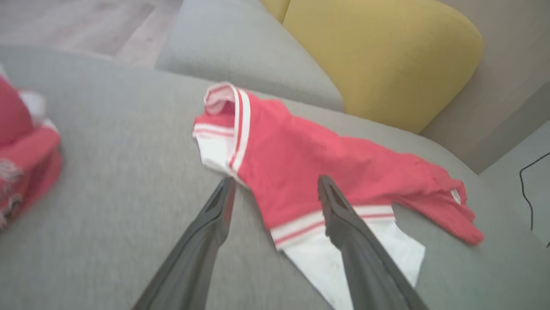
Query: What's the range from the camera to the point at (187, 252)? Roughly is fine. Tell me briefly.
Result: Its depth is about 7 cm.
Query: How far is the point at (222, 189) located from the point at (267, 246)? Roughly is fine. Tell me briefly.
Result: Somewhere around 9 cm.
Query: If I drew a straight line from the point at (187, 252) to the point at (337, 282), how long would it be? Roughly is fine. Tell me briefly.
Result: I get 15 cm.
Query: More than 50 cm between the camera and the point at (196, 149)?
Result: no
Query: I'd like to know the distance between the point at (196, 149) and the point at (286, 183). Roughly is fine. Tell me briefly.
Result: ~10 cm
Query: Which is closer to where the photo was taken from, the point at (267, 246) or the point at (222, 189)? Tell me briefly.
Result: The nearer one is the point at (222, 189).
Query: What's the range from the camera to the point at (286, 183)? Roughly is fine. Tell me briefly.
Result: Roughly 19 cm.
Query: What's the depth to the point at (260, 156)? Roughly is fine. Tell me briefly.
Result: I'd estimate 20 cm.
